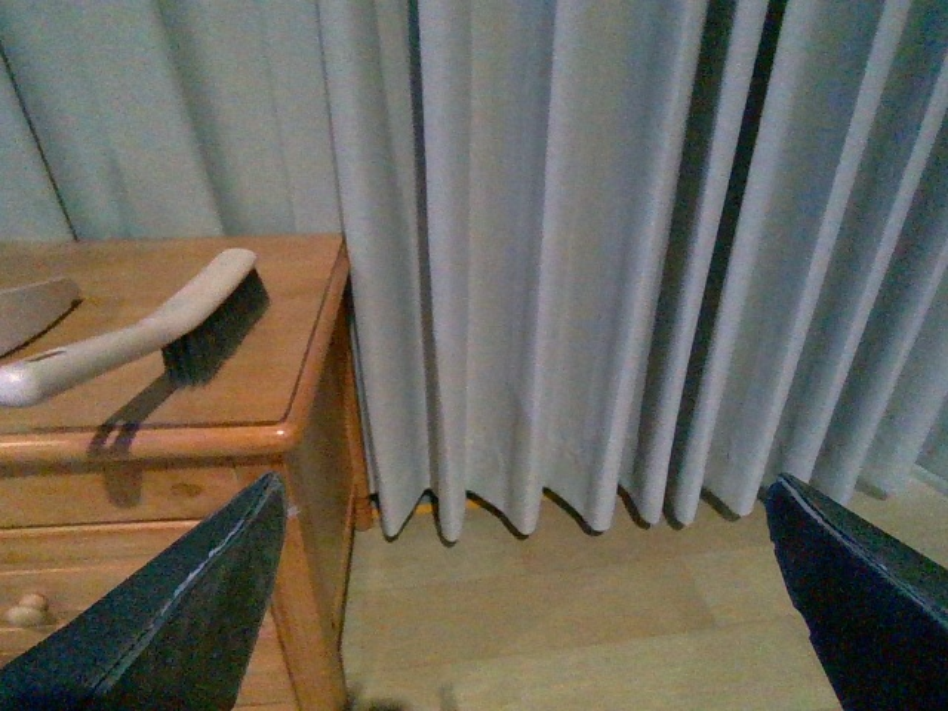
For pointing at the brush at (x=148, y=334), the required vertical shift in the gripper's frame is down.
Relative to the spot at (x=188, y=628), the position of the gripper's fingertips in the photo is higher.
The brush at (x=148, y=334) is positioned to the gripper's left.
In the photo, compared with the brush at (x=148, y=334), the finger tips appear lower.
